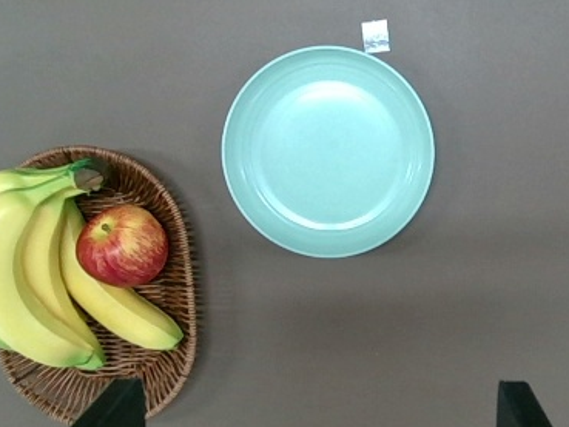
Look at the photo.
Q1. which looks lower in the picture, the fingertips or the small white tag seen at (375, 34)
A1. the fingertips

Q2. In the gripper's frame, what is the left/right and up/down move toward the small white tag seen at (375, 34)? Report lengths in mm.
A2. 23 right, 151 up

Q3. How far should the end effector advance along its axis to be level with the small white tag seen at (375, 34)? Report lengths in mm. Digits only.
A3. 415

